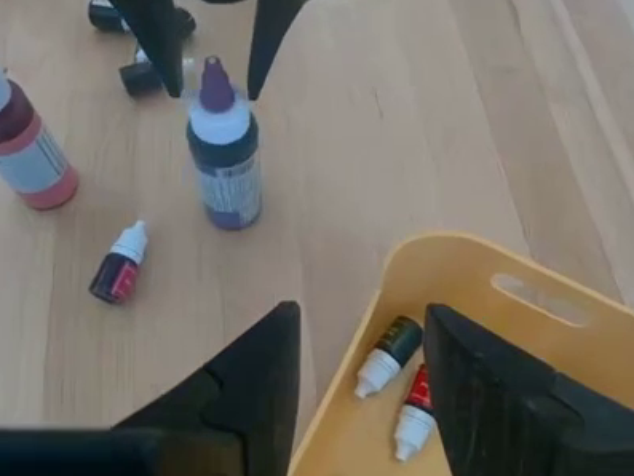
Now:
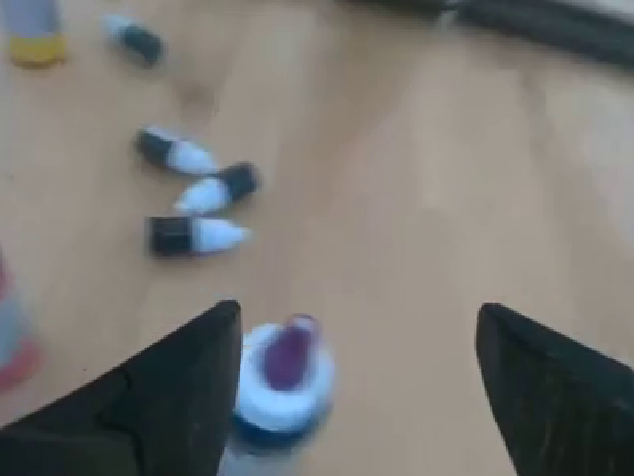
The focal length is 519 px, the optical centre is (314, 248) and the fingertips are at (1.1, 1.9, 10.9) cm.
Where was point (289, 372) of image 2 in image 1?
[221, 98]
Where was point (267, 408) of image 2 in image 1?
[213, 126]
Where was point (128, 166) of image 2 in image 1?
[88, 39]
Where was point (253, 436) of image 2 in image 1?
[212, 155]
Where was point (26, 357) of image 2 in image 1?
[68, 182]
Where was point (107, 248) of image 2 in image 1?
[96, 101]
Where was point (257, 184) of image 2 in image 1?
[195, 24]
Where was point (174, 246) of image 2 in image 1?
[141, 85]
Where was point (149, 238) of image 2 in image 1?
[123, 85]
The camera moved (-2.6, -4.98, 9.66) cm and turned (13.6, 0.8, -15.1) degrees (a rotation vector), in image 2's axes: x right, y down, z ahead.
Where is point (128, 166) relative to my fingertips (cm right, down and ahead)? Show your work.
Match in image 1: (88, 39)
Lens distortion: too large to triangulate
Depth ≈ 29.5 cm
Right of the camera = (x - centre x) · depth / focal length = (128 - 314) · 29.5 / 519 = -10.6 cm
Down from the camera = (y - centre y) · depth / focal length = (166 - 248) · 29.5 / 519 = -4.7 cm
Offset = (right, down, depth) - fingertips = (-10.6, -4.7, 29.5) - (1.1, 1.9, 10.9) = (-11.7, -6.6, 18.6) cm
Would closing now pinch that exact spot? no
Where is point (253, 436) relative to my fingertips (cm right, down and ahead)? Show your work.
Match in image 1: (212, 155)
Lens distortion: small
With the camera's turn undone = (212, 155) rotated by (-13.6, -0.8, 15.1) degrees = (218, 254)
Disparity in y = 254 - 436 = -182 px
Pixels from centre = 254 - 248 = 6 px
Depth = (focal length · move down - pixels from centre · move ahead) / disparity = (519 · (-4.98) - 6 · 9.66) / (-182) = (-2584.62 - 57.96) / (-182) = -2642.58 / (-182) = 14.5 cm
Right of the camera = (x - centre x) · depth / focal length = (253 - 314) · 14.5 / 519 = -1.7 cm
Down from the camera = (y - centre y) · depth / focal length = (436 - 248) · 14.5 / 519 = 5.3 cm
Offset = (right, down, depth) - fingertips = (-1.7, 5.3, 14.5) - (1.1, 1.9, 10.9) = (-2.8, 3.4, 3.6) cm
Would closing now pinch that exact spot? no
